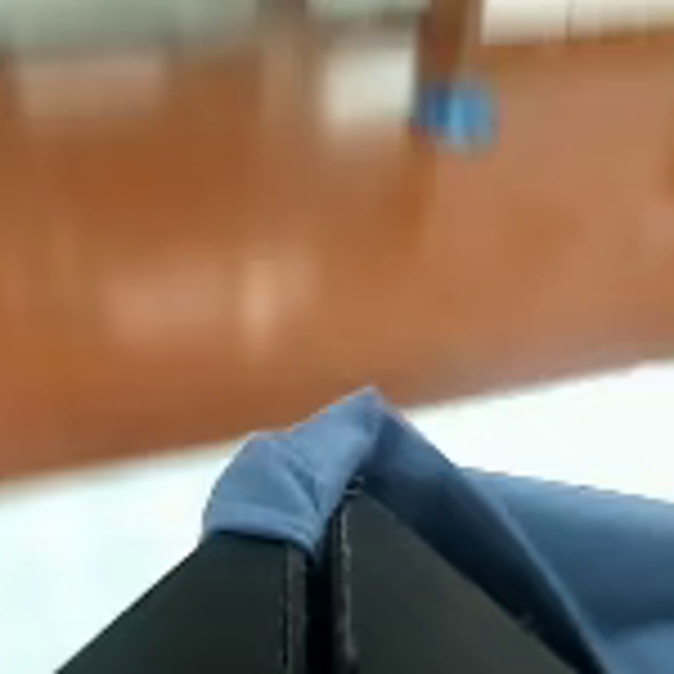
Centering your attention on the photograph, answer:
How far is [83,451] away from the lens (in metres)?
0.82

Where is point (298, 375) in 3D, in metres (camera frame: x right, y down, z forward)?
(-0.032, 0.032, 0.905)

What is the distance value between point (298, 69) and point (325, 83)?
0.141 ft

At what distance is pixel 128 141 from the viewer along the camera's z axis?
1161mm

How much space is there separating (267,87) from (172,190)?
0.24 metres

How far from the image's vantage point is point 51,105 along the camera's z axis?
120.4 cm

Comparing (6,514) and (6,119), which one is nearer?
(6,514)

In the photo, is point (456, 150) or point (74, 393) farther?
point (456, 150)

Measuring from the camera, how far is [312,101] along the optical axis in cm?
125.5

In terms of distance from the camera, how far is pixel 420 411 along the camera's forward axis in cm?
88.0

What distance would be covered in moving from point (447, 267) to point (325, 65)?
40.9 cm

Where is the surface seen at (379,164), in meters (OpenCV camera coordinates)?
(0.046, -0.186, 1.166)

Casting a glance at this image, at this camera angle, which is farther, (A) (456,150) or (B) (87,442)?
(A) (456,150)

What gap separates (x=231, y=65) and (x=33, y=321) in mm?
504

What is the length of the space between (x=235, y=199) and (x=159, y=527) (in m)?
0.43

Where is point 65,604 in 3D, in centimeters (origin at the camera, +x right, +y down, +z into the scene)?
(-17.9, 17.7, 70.9)

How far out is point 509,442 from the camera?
2.806 feet

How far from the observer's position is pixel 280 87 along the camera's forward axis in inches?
50.09

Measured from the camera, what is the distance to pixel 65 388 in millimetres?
873

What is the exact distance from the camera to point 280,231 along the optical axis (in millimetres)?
1060

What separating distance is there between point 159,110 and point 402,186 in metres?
0.29
